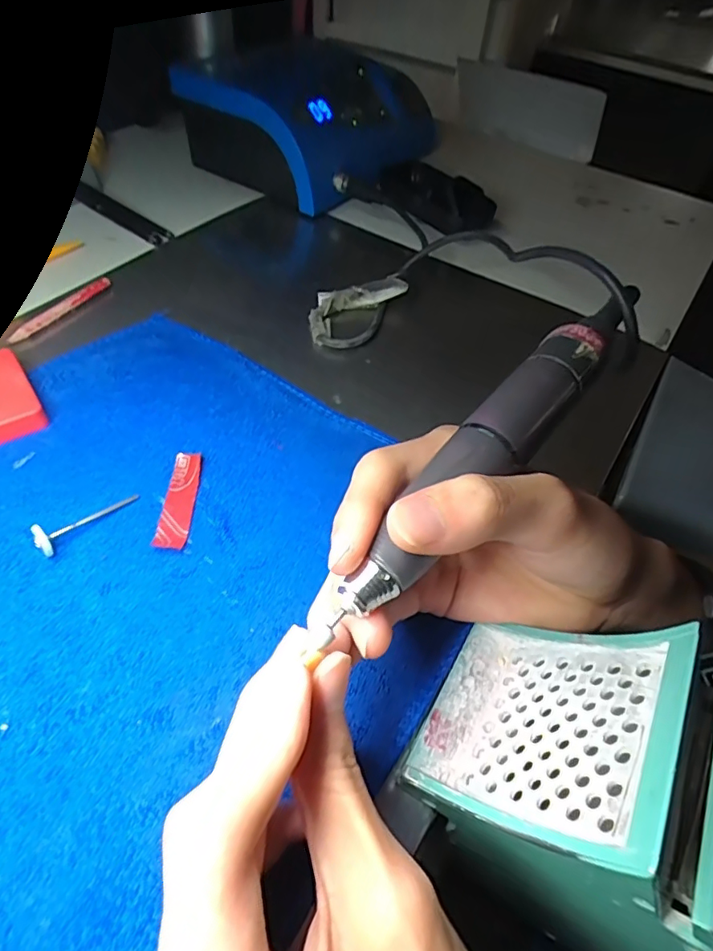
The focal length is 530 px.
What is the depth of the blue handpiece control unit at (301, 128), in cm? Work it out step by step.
Edges: (185, 126), (436, 128)
Actual size ~ 23.5 cm
Apparent size = sqrt((436 - 185)**2 + (128 - 126)**2) = 251 px
Distance = focal length * actual size / apparent size = 530 * 23.5 / 251 = 49.6 cm
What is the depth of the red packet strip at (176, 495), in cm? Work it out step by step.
Edges: (194, 453), (167, 549)
Actual size ~ 4.9 cm
Apparent size = sqrt((194 - 167)**2 + (549 - 453)**2) = 100 px
Distance = focal length * actual size / apparent size = 530 * 4.9 / 100 = 26.0 cm
